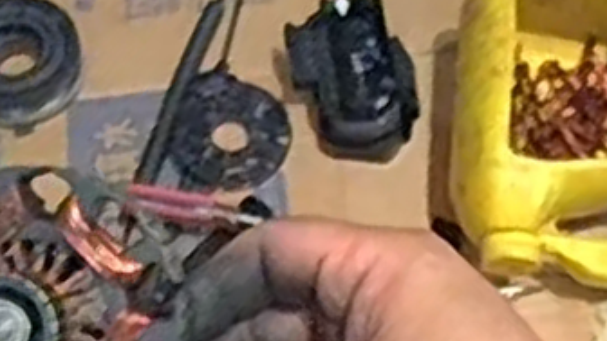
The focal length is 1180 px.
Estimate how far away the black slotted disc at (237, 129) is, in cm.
90.9
